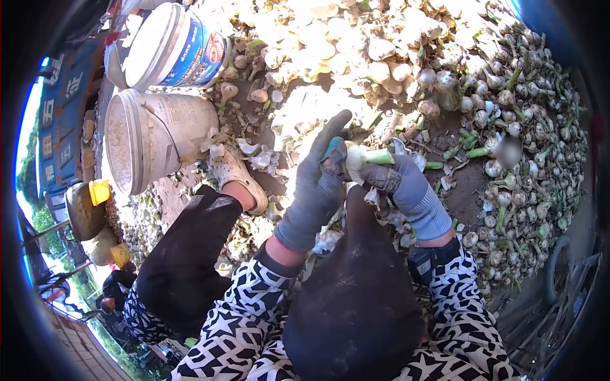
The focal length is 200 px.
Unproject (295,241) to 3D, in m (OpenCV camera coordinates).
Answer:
(-0.024, 0.070, 0.244)

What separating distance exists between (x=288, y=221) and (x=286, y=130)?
35.9cm

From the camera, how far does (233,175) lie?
56.4 centimetres

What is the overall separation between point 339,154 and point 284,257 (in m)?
0.15

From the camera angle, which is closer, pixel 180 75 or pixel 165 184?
pixel 180 75

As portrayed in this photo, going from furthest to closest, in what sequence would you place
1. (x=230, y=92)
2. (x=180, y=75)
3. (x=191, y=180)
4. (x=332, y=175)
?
(x=191, y=180)
(x=230, y=92)
(x=180, y=75)
(x=332, y=175)

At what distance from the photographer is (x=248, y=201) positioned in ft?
1.90

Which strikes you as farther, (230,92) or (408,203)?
(230,92)

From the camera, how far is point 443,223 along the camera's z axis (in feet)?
0.78

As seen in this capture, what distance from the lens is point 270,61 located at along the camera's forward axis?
0.43 meters

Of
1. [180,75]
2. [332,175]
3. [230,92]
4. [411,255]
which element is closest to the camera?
[332,175]

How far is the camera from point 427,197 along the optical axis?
22.5 centimetres

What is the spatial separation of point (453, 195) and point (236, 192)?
65.9 centimetres

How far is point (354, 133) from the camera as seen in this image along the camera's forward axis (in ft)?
0.82

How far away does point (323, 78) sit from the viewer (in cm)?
48.4

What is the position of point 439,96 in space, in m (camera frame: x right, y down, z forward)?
(0.325, -0.237, 0.392)

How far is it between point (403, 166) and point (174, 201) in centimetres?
100.6

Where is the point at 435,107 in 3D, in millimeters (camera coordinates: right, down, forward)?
(296, -195, 383)

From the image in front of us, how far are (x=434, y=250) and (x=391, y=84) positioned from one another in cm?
35.6

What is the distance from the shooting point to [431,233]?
9.74 inches

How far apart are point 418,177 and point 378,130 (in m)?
0.30

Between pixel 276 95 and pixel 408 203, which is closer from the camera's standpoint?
pixel 408 203

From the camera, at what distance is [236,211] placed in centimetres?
51.1
